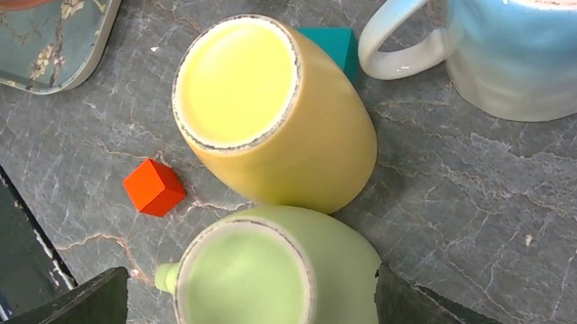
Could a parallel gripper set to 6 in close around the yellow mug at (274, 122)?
Yep.

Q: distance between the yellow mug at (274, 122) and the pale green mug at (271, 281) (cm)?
Roughly 5.8 cm.

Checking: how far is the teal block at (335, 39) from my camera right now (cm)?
Roughly 24.0 cm.

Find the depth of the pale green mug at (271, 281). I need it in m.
Roughly 0.157 m.

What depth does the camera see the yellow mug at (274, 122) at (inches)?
Roughly 6.4 in.

